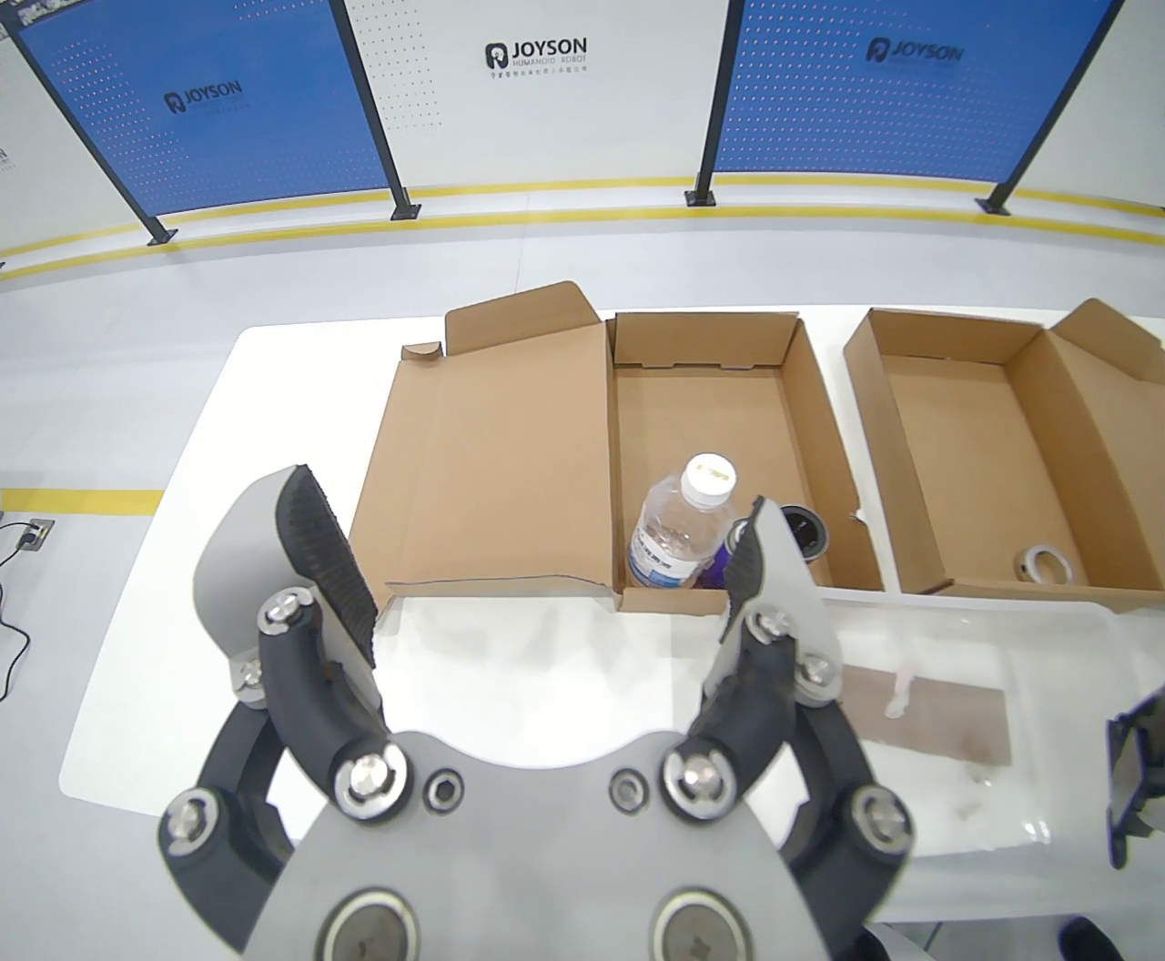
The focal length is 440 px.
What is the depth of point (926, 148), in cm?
184.7
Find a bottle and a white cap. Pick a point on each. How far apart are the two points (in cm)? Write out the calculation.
Bottle: at (685, 519), depth ≈ 28.8 cm
White cap: at (710, 475), depth ≈ 26.3 cm
Difference across the image ≈ 2.9 cm
Depth difference = 28.8 − 26.3 = 2.5 cm
Straight-line distance = √(difference across the image² + depth difference²) = √(2.9² + 2.5²) = 3.8 cm
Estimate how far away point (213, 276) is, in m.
2.07
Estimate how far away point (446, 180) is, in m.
2.15
